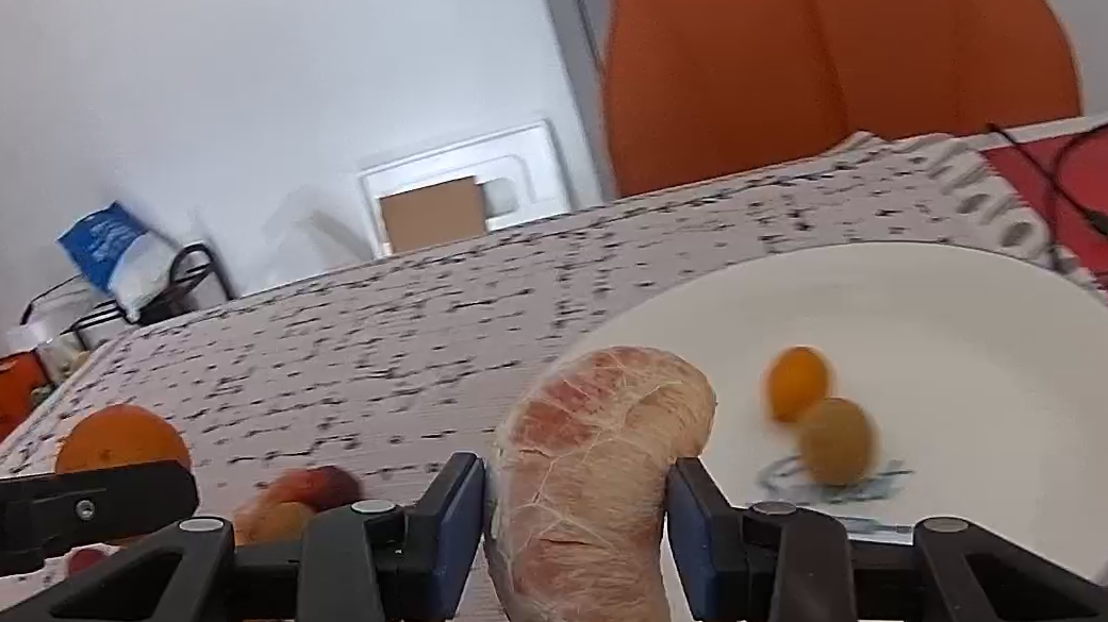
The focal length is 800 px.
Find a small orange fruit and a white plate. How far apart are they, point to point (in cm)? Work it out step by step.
Small orange fruit: pixel (797, 379), depth ≈ 26.4 cm
White plate: pixel (1015, 403), depth ≈ 22.8 cm
Gap in the image plane ≈ 6.7 cm
Depth gap = 26.4 − 22.8 = 3.6 cm
Total distance = √(gap in the image plane² + depth gap²) = √(6.7² + 3.6²) = 7.6 cm
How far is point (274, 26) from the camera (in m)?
1.677
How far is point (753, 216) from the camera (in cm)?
43.6
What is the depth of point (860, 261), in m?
0.296
